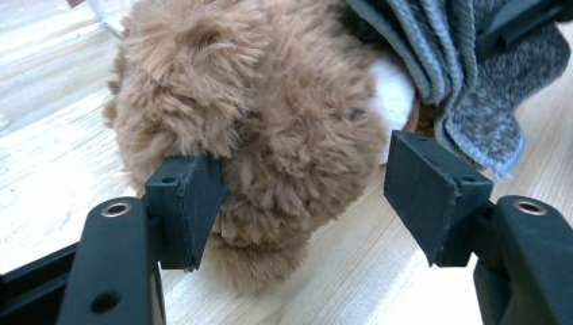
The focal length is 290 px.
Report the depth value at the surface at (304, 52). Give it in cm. Its depth is about 11.7 cm.
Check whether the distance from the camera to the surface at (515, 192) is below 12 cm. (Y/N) N
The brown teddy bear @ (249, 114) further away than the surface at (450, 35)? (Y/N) N
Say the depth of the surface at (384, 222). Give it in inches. Close to 7.2 in.
